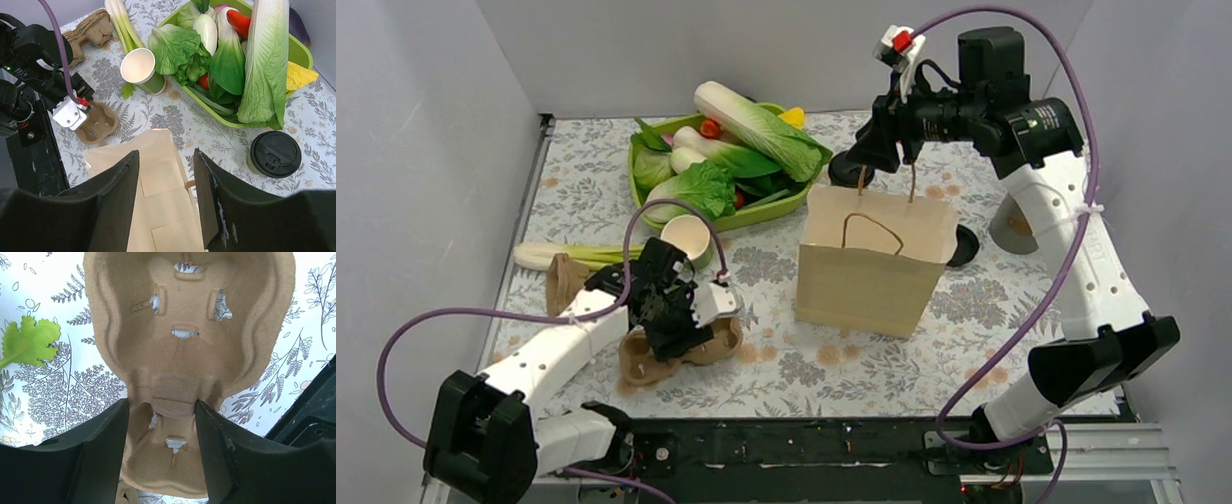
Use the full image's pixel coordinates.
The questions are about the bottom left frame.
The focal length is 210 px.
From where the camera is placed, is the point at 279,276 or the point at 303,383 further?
the point at 303,383

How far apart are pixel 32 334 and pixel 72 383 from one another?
2.09 inches

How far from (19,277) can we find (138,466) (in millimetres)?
174

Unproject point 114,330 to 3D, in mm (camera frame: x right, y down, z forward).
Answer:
(-29, -29, 120)

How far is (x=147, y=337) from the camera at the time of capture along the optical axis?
0.488 feet

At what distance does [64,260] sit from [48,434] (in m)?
0.184

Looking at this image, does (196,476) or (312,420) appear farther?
(312,420)

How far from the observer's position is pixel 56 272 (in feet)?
0.480

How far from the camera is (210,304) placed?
14.1cm

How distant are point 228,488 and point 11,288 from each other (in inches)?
7.62

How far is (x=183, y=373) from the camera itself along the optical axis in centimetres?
13.6

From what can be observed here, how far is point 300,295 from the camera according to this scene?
5.68 inches

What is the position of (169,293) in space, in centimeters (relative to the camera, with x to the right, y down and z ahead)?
(0.4, -5.9, 14.1)

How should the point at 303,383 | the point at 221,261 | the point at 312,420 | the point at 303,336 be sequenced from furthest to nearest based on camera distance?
the point at 312,420 → the point at 303,383 → the point at 303,336 → the point at 221,261

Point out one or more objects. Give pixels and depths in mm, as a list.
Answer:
- brown cardboard cup carrier [184, 330]: 153 mm

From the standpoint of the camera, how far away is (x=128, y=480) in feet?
0.566

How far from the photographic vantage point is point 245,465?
0.194 feet

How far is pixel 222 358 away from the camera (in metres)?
0.135
